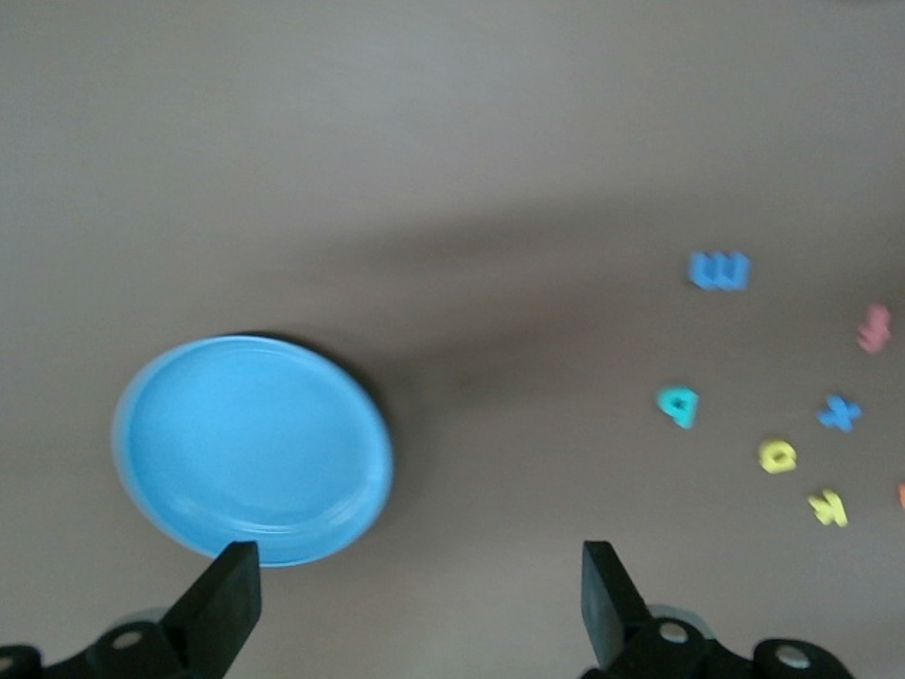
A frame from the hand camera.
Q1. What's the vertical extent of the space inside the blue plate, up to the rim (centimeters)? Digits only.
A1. 2.0

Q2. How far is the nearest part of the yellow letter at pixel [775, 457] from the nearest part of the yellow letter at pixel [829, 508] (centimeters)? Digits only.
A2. 3.6

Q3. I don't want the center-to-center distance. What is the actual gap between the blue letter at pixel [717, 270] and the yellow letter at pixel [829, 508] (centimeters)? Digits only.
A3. 20.6

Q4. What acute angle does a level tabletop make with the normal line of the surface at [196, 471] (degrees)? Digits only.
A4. 85

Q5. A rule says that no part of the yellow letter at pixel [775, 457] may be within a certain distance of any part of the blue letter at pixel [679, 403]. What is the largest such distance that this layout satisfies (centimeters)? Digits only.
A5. 6.7

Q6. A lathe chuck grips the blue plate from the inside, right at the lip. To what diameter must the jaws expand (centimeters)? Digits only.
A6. 19.0

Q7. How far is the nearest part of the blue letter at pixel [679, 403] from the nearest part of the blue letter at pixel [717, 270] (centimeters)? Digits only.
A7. 7.7

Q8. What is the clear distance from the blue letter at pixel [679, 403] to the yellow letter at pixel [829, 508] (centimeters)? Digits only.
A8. 13.8

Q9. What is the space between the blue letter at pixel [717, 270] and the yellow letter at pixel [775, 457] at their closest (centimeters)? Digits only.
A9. 13.5

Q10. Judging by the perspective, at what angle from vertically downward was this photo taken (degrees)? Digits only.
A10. 19

